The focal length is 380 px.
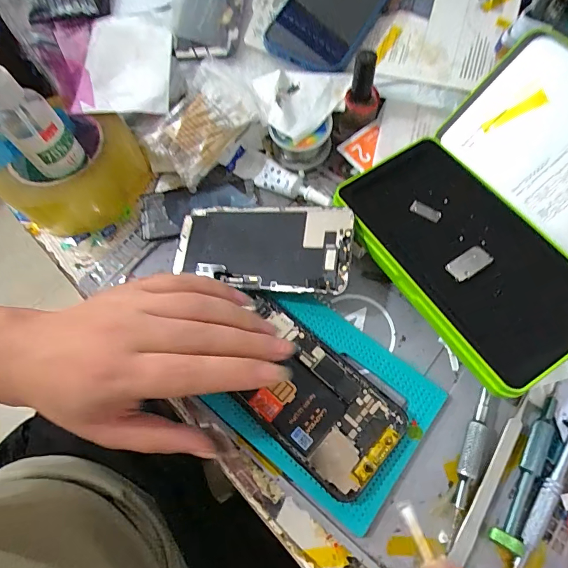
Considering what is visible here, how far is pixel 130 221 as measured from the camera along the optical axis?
0.344m

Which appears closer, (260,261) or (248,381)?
(248,381)

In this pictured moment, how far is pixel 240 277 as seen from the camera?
290 mm

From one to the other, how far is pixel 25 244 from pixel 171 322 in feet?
4.696

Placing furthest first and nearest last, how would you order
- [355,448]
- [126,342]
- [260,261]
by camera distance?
[260,261]
[355,448]
[126,342]

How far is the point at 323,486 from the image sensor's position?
246mm

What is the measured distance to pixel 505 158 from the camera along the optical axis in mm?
294

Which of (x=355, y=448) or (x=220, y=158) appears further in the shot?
(x=220, y=158)

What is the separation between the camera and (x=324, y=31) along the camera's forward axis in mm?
482

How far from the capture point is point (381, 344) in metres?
0.287

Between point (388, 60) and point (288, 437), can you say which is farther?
point (388, 60)

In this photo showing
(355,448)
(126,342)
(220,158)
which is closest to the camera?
(126,342)

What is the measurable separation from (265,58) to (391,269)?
0.762 ft

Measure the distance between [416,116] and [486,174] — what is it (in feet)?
0.274

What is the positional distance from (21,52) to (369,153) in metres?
0.330

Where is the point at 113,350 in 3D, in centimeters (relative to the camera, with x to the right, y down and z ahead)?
(-8.8, 3.4, 19.8)

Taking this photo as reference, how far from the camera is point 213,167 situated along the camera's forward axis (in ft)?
1.112

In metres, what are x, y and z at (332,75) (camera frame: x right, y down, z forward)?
(0.043, -0.184, 0.338)

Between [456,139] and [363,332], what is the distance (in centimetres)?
17.9

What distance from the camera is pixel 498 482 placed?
0.806 feet

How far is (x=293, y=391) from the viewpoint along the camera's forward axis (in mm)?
265

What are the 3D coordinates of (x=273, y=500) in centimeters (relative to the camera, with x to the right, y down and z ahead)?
(-0.7, 14.4, 25.5)

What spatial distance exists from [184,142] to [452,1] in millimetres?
282
